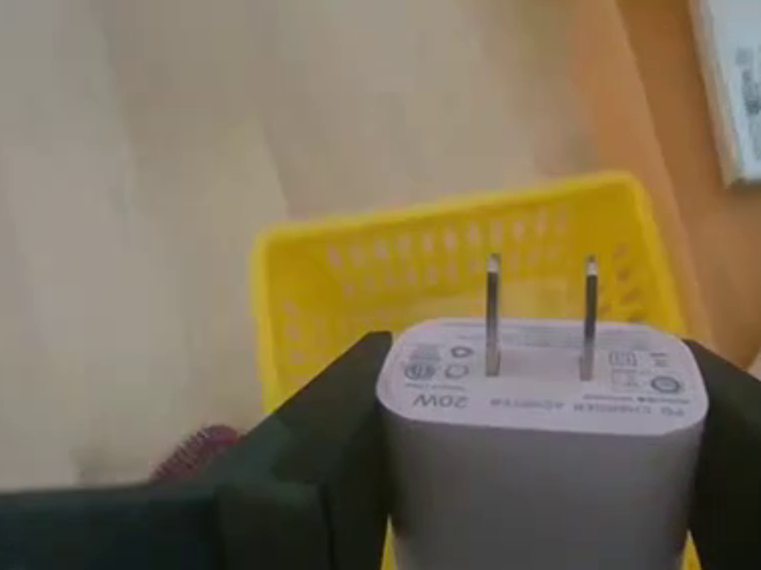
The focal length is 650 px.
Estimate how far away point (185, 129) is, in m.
0.247
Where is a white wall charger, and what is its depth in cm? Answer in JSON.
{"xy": [543, 442], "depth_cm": 7.9}
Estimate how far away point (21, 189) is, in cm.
23.8
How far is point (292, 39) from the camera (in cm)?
25.8
